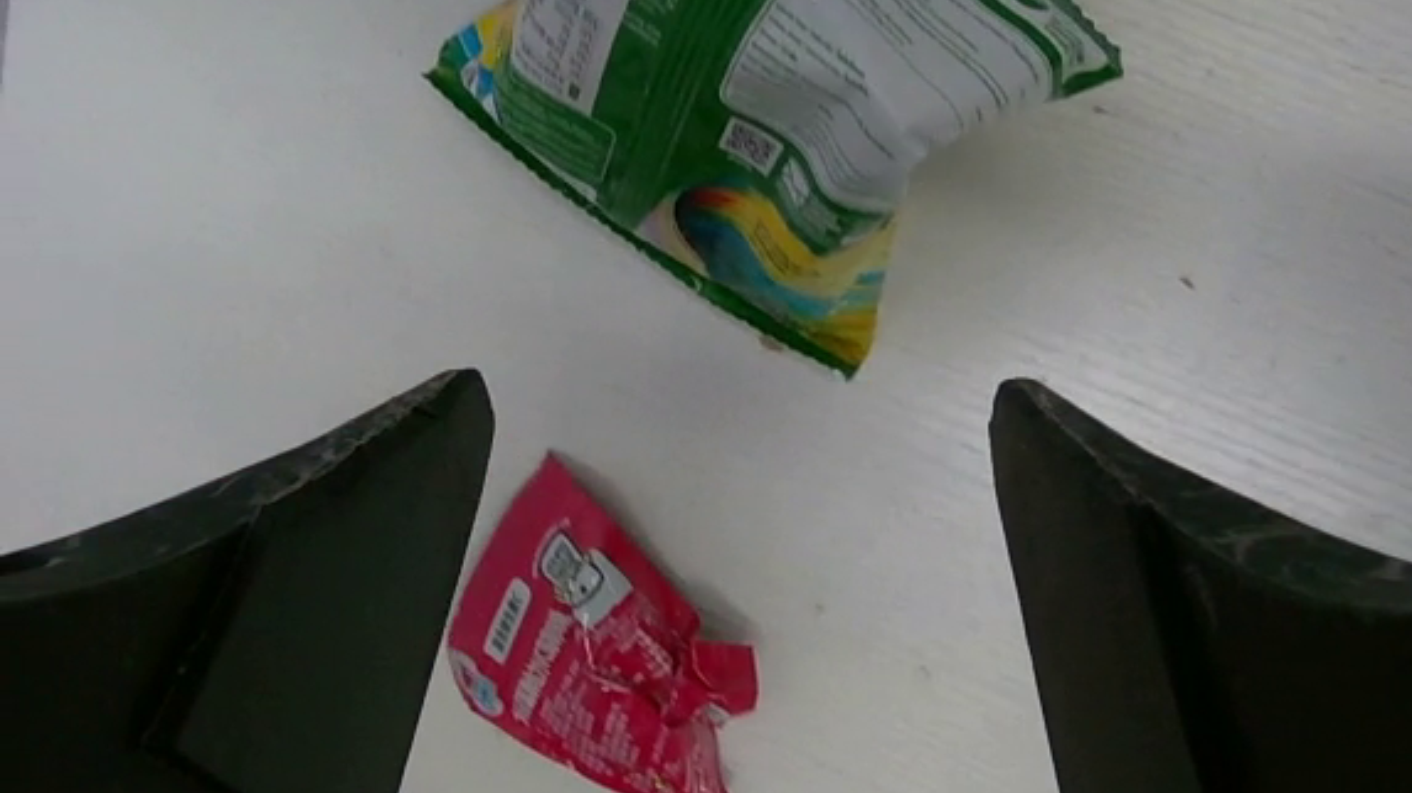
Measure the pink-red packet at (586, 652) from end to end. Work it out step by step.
Real span ≈ 10.4 cm
Opposite edges: (483, 550), (726, 791)
Apparent span = √((726 − 483)² + (791 − 550)²) = 342 px
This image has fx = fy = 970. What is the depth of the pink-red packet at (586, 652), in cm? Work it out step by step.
Distance = focal length × real span ÷ apparent span = 970 × 10.4 ÷ 342 = 29.5 cm
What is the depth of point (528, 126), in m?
0.220
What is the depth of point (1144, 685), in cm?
8.8
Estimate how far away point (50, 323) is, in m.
0.314
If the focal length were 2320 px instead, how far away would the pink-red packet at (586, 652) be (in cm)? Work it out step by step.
Distance = focal length × real span ÷ apparent span = 2320 × 10.4 ÷ 342 = 70.5 cm
